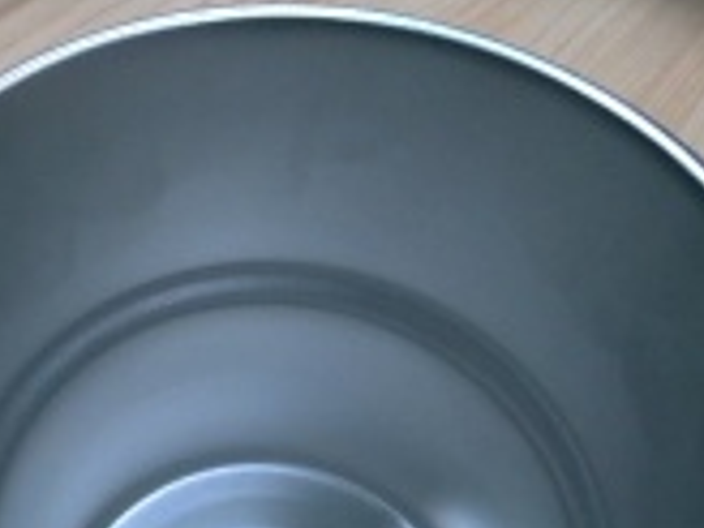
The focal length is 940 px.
**Do you think the point at (311, 470) or the point at (667, 19) is closer to the camera?**
point at (311, 470)

**When you look at this picture and think about how far things are from the camera, which would you say is nearer, the point at (156, 525) or the point at (650, 57)?**
point at (156, 525)

**Give me the range from the camera to the point at (671, 36). I need it in centimetres. Leave out the unit.**
25.9

**How far does the point at (671, 36) sit from the point at (311, 470) (centimetres)? Leave out the unit.**
18.8

**Figure out whether the point at (289, 139) or the point at (547, 36) is nearer the camera.**
point at (289, 139)

**Kindly provide the distance between the point at (650, 57) and the point at (289, 139). I need it in centimetres. Leave out the unit.**
18.2

**Any idea how far the point at (156, 525) is from the point at (667, 19) (centimetres)? Leave out the unit.**
21.0

